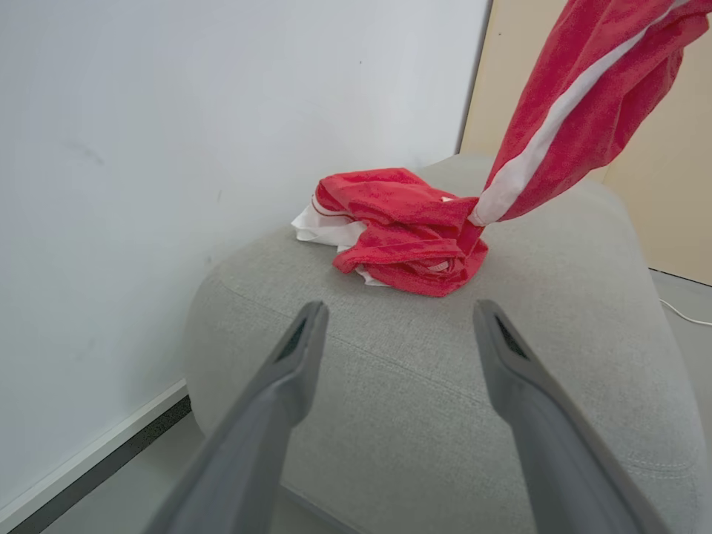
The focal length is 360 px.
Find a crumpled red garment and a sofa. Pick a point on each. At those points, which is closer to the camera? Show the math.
Crumpled red garment: pixel (398, 230), depth ≈ 35.9 cm
Sofa: pixel (416, 420), depth ≈ 30.8 cm
Compare the depths: 30.8 < 35.9
Closer to the camera: sofa
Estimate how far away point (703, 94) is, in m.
1.133
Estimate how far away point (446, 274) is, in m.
0.366
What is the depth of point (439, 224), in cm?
36.2
